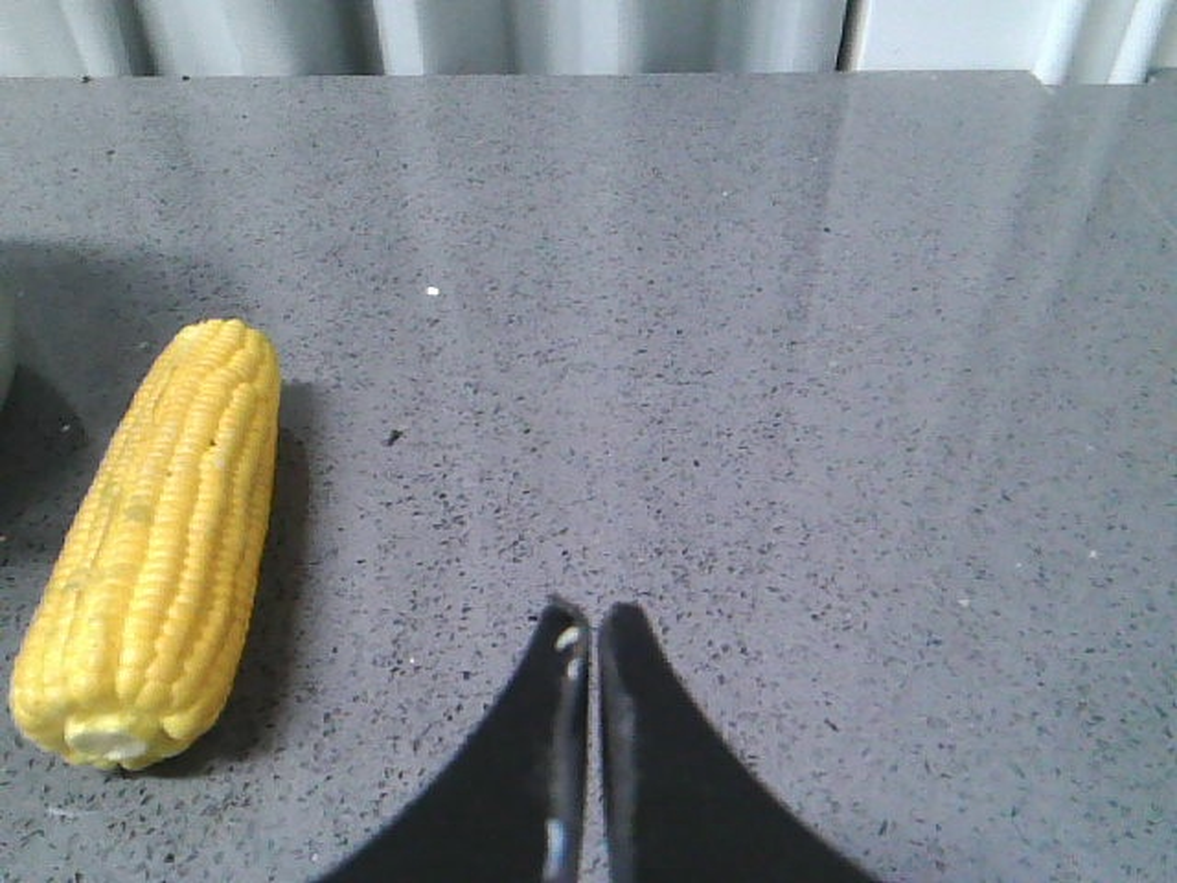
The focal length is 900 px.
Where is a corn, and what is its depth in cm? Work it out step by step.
Position in the image: (129, 657)
Edges: (79, 510), (254, 582)
Span in the image = √((254 - 79)² + (582 - 510)²) = 189 px
True span ≈ 4.9 cm
Depth = focal length × true span / span in the image = 900 × 4.9 / 189 = 23.3 cm
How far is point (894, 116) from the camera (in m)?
0.547
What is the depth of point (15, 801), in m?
0.230
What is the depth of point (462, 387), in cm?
35.5
